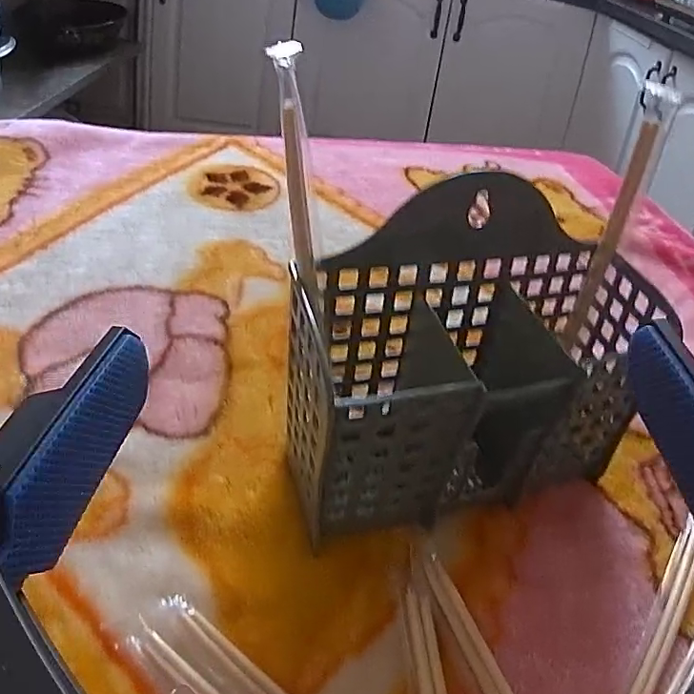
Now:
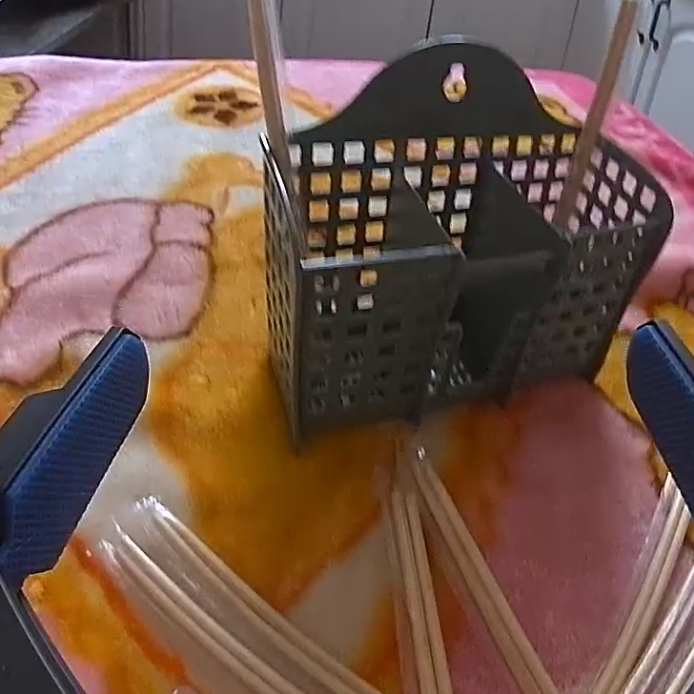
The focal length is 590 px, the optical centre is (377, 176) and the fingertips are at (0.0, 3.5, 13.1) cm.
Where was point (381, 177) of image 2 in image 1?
[403, 299]
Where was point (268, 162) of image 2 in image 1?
[295, 286]
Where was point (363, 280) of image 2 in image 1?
[390, 412]
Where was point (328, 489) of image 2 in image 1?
[346, 589]
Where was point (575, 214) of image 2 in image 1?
[586, 326]
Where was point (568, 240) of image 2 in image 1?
[584, 368]
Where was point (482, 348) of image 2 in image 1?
[496, 461]
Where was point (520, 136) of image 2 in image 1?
[538, 257]
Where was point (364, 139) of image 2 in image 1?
[389, 265]
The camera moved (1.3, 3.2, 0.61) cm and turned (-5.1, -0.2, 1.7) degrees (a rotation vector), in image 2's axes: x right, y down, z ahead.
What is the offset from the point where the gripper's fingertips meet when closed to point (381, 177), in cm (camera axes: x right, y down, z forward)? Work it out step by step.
Same point in image 1: (403, 299)
Lens distortion: small
Without the rotation = (403, 299) rotated by (5.1, 0.2, -1.7) degrees = (407, 244)
Shift in y = 244 - 177 = 67 px
Pixels from centre = 244 - 176 = 68 px
Depth = (focal length * move down - pixels from centre * move ahead) / shift = (590 * 3.2 - 68 * 0.61) / 67 = (1888 - 41.48) / 67 = 1846.52 / 67 = 27.6 cm
Right of the camera = (x - centre x) * depth / focal length = (381 - 377) * 27.6 / 590 = 0.2 cm
Down from the camera = (y - centre y) * depth / focal length = (177 - 176) * 27.6 / 590 = 0.0 cm
Offset = (right, down, depth) - fingertips = (0.2, 0.0, 27.6) - (0.0, 3.5, 13.1) = (0.2, -3.5, 14.5) cm
Would closing now pinch that exact spot? no
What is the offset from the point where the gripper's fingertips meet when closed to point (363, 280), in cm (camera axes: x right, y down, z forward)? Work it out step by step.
Same point in image 1: (390, 412)
Lens distortion: too large to triangulate
Depth by eye ≈ 20.9 cm
Right of the camera = (x - centre x) * depth / focal length = (363 - 377) * 20.9 / 590 = -0.5 cm
Down from the camera = (y - centre y) * depth / focal length = (280 - 176) * 20.9 / 590 = 3.7 cm
Offset = (right, down, depth) - fingertips = (-0.5, 3.7, 20.9) - (0.0, 3.5, 13.1) = (-0.5, 0.2, 7.8) cm
Would closing now pinch that exact spot? no
